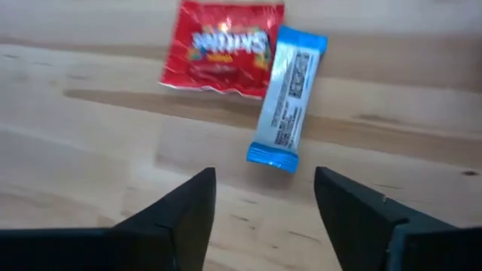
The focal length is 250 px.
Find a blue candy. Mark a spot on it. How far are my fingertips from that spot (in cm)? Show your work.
Where the fingertips would meet: at (269, 177), depth ~ 10.9 cm
Blue candy: at (287, 98), depth ~ 15.7 cm
Ahead = object depth - fingertip depth = 15.7 - 10.9 = 4.8 cm
Right of the fingertips ~ 1.6 cm
Down from the fingertips ~ -4.3 cm
Total distance = sqrt(ahead**2 + right**2 + down**2) = sqrt(4.8**2 + 1.6**2 + (-4.3)**2) = 6.6 cm
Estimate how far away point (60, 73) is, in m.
0.23
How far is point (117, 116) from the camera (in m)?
0.21
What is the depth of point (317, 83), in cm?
16.8
